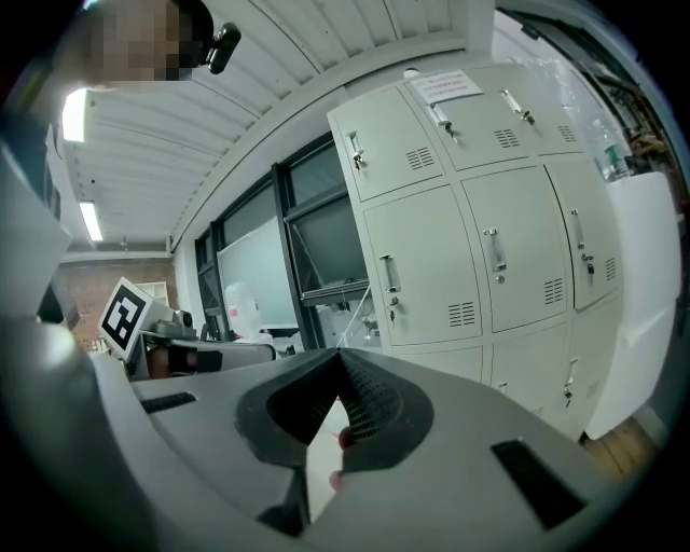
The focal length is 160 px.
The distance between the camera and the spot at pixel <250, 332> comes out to 46.6 inches.
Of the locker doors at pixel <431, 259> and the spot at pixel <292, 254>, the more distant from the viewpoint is the spot at pixel <292, 254>.
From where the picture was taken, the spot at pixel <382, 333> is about 18.4 inches away.
